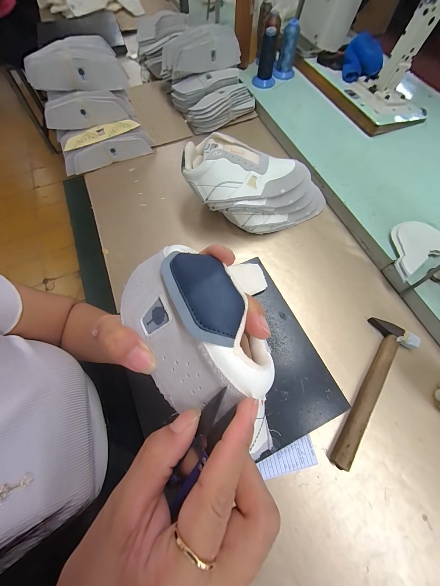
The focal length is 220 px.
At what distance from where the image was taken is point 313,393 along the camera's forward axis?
1.125 ft

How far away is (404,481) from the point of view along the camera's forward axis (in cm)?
31.8

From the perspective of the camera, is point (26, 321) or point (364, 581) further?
point (364, 581)

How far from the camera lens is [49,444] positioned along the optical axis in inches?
7.76

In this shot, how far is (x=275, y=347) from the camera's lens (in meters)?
0.371

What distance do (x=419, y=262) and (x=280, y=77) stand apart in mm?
695

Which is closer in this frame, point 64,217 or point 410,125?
point 410,125

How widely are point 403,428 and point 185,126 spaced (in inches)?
33.95

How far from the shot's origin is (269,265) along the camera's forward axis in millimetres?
458

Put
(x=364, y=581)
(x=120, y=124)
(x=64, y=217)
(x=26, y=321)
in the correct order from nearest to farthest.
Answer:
1. (x=26, y=321)
2. (x=364, y=581)
3. (x=120, y=124)
4. (x=64, y=217)

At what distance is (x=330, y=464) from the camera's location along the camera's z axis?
0.328 meters

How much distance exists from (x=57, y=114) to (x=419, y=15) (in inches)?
34.39

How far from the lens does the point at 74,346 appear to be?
287mm

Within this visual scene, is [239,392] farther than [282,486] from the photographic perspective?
No

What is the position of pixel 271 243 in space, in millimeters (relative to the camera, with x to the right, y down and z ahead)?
(115, -110, 483)

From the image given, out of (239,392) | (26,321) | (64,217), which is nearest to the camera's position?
(239,392)

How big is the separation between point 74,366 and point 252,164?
0.448 metres

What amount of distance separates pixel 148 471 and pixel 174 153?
68.7cm

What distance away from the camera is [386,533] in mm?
296

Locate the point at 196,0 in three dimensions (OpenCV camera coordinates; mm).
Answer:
(-102, -1255, 931)

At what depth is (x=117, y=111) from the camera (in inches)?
21.23

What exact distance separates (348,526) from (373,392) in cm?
18.4

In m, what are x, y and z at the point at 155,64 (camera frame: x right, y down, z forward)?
(-0.203, -0.718, 0.683)
